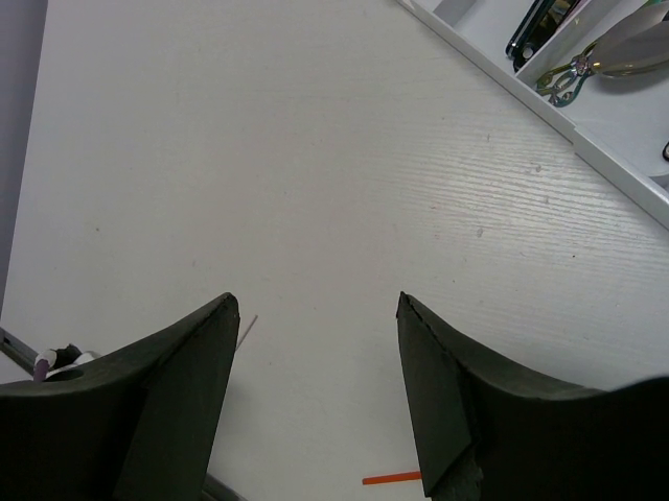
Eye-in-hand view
**Question:** How far should you strafe to line up with the smooth orange-red chopstick? Report lengths in millimeters. Digits only. Count right as positive.
**Answer:** 47

